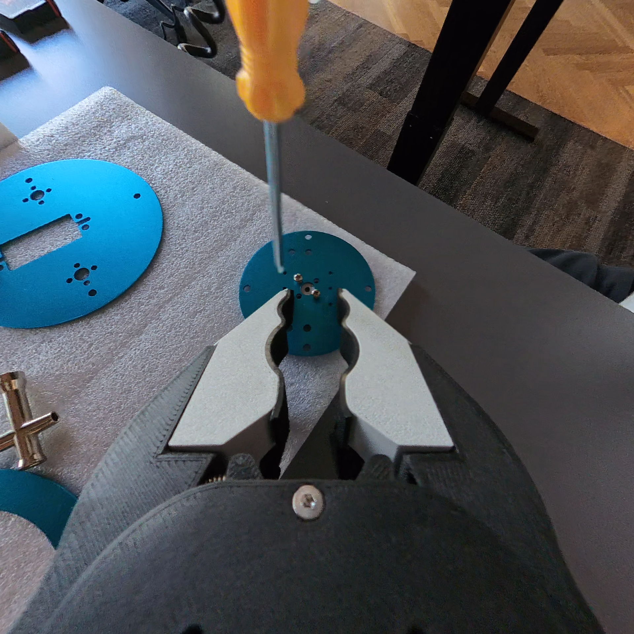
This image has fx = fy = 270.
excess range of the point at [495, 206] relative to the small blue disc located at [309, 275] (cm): 96.4
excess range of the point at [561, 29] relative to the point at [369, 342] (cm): 151.6
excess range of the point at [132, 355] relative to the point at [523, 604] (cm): 10.4
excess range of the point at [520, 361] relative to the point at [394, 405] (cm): 8.5
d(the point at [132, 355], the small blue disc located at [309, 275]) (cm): 10.7
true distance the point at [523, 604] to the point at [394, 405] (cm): 3.9
